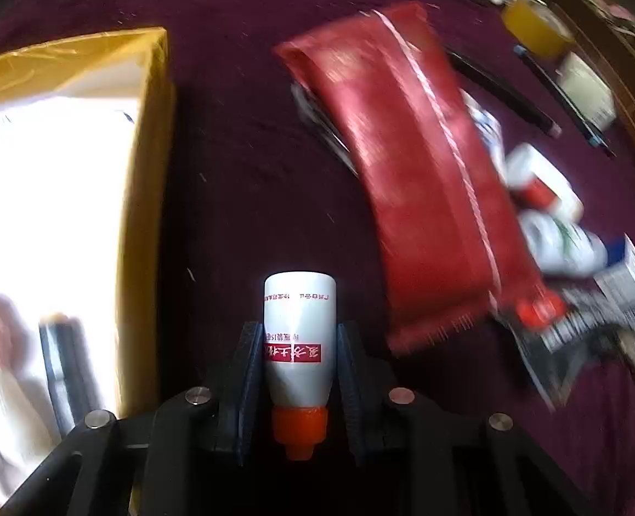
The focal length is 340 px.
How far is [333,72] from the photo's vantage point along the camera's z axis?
0.415 feet

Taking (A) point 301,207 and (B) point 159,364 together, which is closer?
(B) point 159,364

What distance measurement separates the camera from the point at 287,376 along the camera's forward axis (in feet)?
0.358

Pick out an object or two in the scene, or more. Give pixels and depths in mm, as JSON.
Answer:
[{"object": "white bottle", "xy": [299, 337], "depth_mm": 110}, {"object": "yellow box", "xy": [155, 140], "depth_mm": 133}]

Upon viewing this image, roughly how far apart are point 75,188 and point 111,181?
20 mm

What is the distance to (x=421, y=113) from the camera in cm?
12.6

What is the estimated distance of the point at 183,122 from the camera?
0.164m

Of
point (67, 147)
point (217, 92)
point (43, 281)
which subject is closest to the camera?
point (43, 281)

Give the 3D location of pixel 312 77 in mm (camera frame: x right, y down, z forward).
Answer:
(-1, -78, 130)

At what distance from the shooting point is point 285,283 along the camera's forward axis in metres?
0.114

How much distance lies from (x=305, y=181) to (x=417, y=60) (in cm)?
8.1

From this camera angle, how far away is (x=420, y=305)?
13.5 cm

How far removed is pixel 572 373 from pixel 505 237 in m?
0.073

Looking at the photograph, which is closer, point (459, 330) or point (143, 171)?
point (143, 171)

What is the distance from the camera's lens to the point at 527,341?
0.428 feet

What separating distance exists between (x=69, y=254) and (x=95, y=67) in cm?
10.7

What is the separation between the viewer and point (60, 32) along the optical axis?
17.5 centimetres

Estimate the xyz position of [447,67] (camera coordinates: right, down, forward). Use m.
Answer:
(0.061, -0.086, 0.128)
